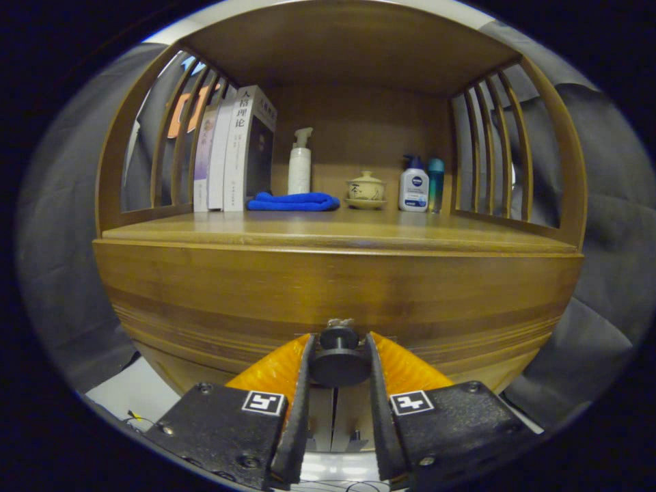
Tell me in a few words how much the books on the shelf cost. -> Can't tell from the photo.
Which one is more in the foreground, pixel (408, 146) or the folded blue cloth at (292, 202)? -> The folded blue cloth at (292, 202).
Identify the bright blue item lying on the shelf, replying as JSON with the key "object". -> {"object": "folded cloth"}
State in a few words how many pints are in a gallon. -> Eight pints.
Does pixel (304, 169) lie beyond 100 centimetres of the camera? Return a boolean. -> False
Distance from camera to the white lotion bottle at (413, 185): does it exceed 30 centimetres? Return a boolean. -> True
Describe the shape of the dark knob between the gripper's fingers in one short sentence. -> The knob is round.
